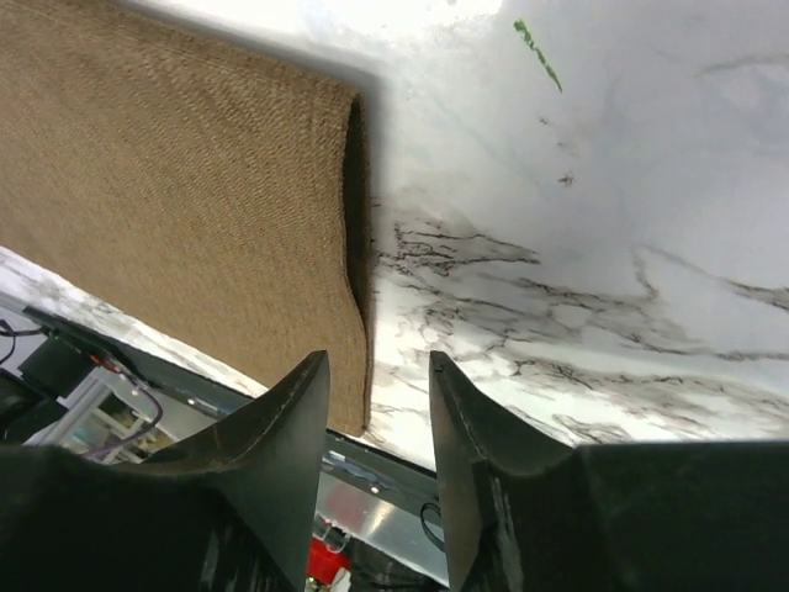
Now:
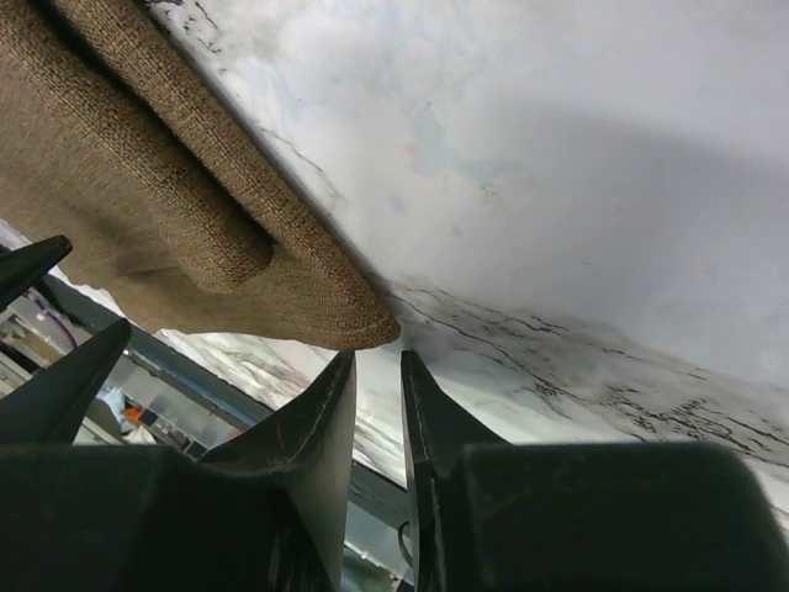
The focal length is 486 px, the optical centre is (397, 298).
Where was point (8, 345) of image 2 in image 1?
[144, 451]
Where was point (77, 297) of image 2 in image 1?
[144, 358]
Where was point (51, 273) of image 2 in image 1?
[122, 341]
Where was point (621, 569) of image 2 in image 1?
on the gripper
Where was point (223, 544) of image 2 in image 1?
on the gripper
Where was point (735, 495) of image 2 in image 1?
on the gripper
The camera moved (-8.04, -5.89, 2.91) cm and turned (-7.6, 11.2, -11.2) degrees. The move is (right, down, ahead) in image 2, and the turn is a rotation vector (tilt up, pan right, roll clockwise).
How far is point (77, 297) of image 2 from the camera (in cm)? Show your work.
Same point in image 1: (144, 358)
Lens distortion: small
With the camera's turn undone = (144, 358) rotated by (7.6, -11.2, 11.2) degrees = (7, 230)
Parallax in x = 7 − 77 = -70 px
Pixels from centre = 7 − 397 = -390 px
Depth = (focal length × move right − pixels from centre × move ahead) ÷ parallax = (486 × (-8.04) − (-390) × 2.91) ÷ (-70) = (-3907.44 − (-1134.9)) ÷ (-70) = -2772.54 ÷ (-70) = 39.6 cm
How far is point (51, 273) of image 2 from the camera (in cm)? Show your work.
Same point in image 1: (122, 341)
Lens distortion: small
With the camera's turn undone = (122, 341) rotated by (7.6, -11.2, 11.2) degrees = (-19, 205)
Parallax in x = -19 − 51 = -70 px
Pixels from centre = -19 − 397 = -416 px
Depth = (focal length × move right − pixels from centre × move ahead) ÷ parallax = (486 × (-8.04) − (-416) × 2.91) ÷ (-70) = (-3907.44 − (-1210.56)) ÷ (-70) = -2696.88 ÷ (-70) = 38.5 cm
